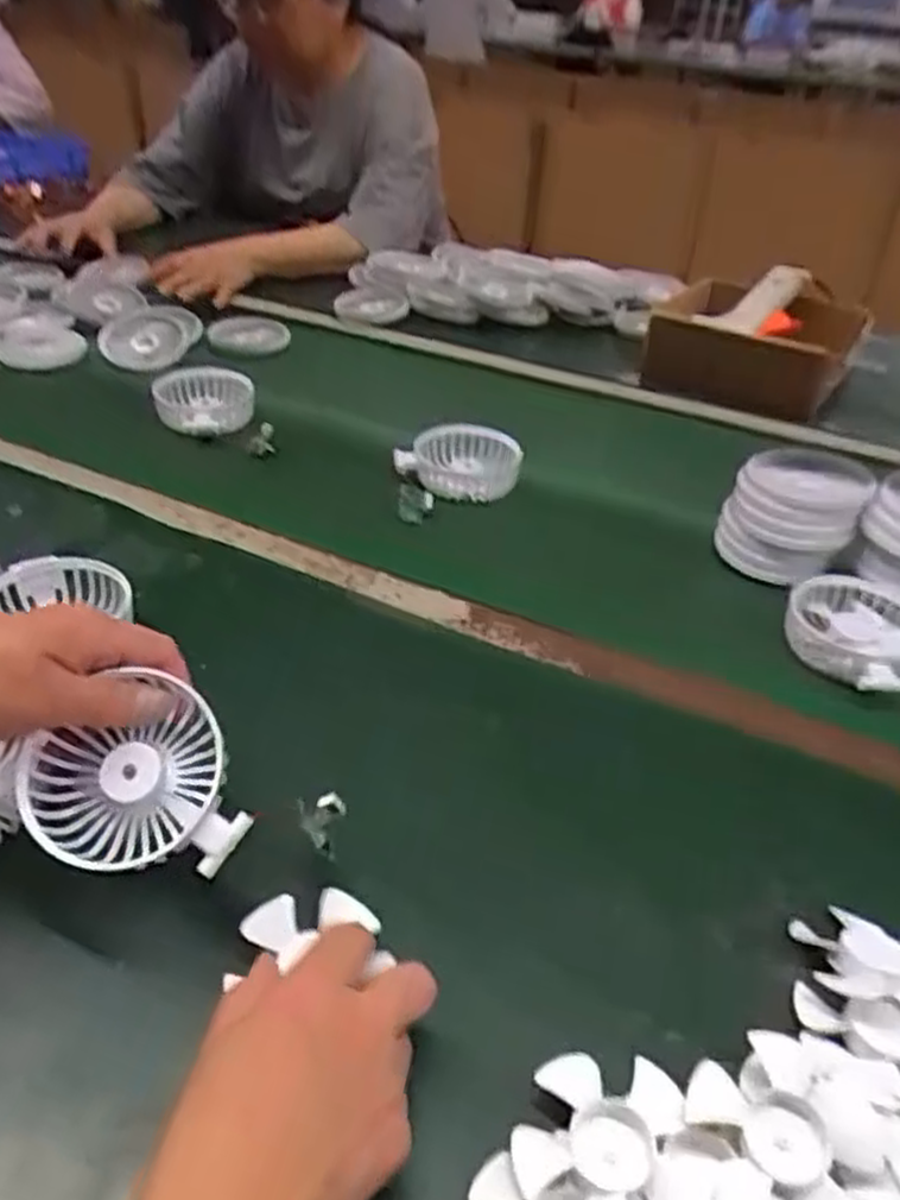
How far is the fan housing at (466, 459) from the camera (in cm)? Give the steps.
Edge pixels: (392, 451), (520, 473)
Real size ≈ 11.4 cm
Size in the image = √((520 - 392)² + (473 - 451)²) = 130 px
Focal length ≈ 900 px
Depth = focal length × real size / size in the image = 900 × 11.4 / 130 = 78.9 cm
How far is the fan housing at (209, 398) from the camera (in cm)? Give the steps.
Edge pixels: (152, 401), (255, 401)
Real size ≈ 9.9 cm
Size in the image = 255 - 152 = 103 px
Depth = focal length × real size / size in the image = 900 × 9.9 / 103 = 86.5 cm
